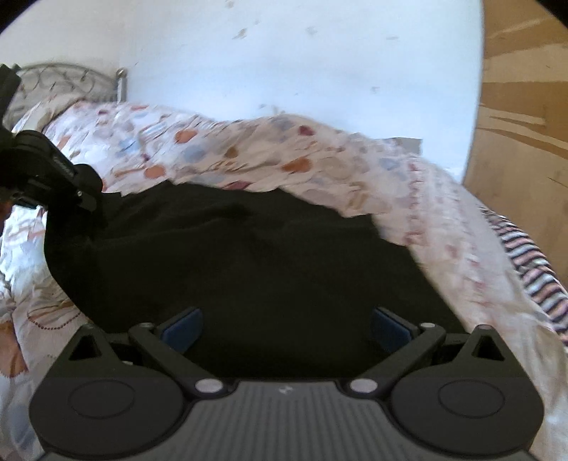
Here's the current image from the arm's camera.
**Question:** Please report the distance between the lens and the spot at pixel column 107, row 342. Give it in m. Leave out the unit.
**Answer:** 0.066

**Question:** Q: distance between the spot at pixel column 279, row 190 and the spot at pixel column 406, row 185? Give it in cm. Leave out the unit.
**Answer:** 29.0

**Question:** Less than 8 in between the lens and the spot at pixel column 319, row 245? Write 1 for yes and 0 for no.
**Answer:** 0

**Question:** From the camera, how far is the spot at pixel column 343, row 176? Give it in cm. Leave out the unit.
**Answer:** 52.9

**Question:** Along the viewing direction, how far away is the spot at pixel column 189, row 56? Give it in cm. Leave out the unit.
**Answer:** 126.5

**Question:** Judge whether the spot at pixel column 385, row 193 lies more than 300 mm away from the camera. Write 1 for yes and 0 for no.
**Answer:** 1

